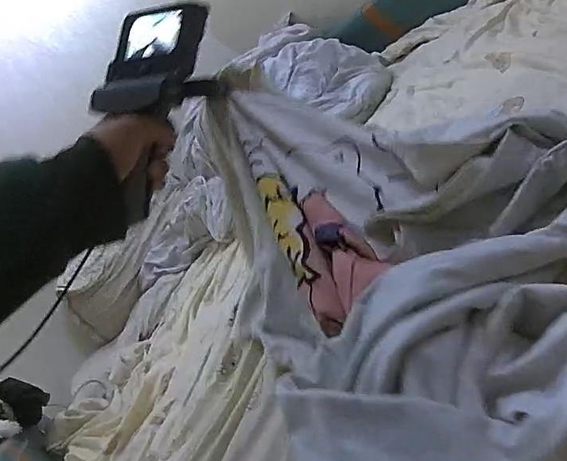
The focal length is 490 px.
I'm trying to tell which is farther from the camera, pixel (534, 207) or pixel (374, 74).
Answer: pixel (374, 74)
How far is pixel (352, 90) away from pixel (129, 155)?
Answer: 32.6 inches
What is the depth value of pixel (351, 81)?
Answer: 46.3 inches
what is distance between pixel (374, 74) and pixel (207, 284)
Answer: 25.5 inches
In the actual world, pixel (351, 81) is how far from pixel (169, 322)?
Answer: 29.9 inches
